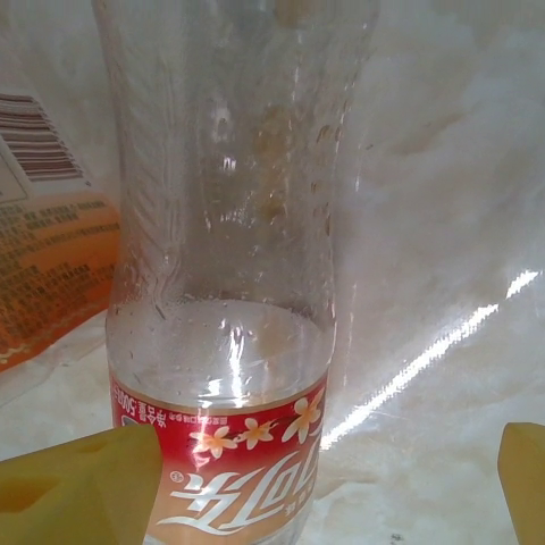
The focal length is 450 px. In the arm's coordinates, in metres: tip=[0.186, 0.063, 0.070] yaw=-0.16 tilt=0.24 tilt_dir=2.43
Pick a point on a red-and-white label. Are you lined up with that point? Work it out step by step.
Red-and-white label: pixel (240, 466)
Where the gripper would land: (366, 321)
Error right in the picture: about -0.024 m
Error up in the picture: about -0.015 m
Picture right, in the arm's axes = (cos(yaw), sin(yaw)) = (cos(-0.16), sin(-0.16)) = (0.987, -0.159)
Picture up, in the arm's axes = (-sin(yaw), cos(yaw)) = (0.159, 0.987)
Move = error right * picture right + error up * picture up = -0.024 * (0.987, -0.159) + (-0.015) * (0.159, 0.987) = (-0.026, -0.011) m
Goal = tip + move = (0.186, 0.063) + (-0.026, -0.011) = (0.160, 0.052) m
Length of the move = sqrt((-0.026)^2 + (-0.011)^2) = 0.028 m
Lined up (within 0.02 m)? 0.028 >= 0.02, so no
